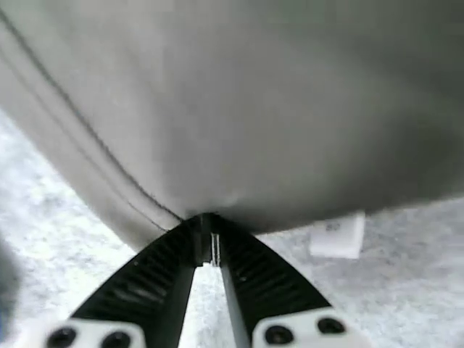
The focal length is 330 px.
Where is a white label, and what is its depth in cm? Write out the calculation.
Position in the image: (337, 235)
Edge pixels: (308, 242), (363, 235)
Apparent size = sqrt((363 - 308)^2 + (242 - 235)^2) = 55 px
Actual size ≈ 2.3 cm
Depth = focal length * actual size / apparent size = 330 * 2.3 / 55 = 13.8 cm
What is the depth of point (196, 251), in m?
0.151
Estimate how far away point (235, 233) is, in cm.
15.1
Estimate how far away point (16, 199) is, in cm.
12.3
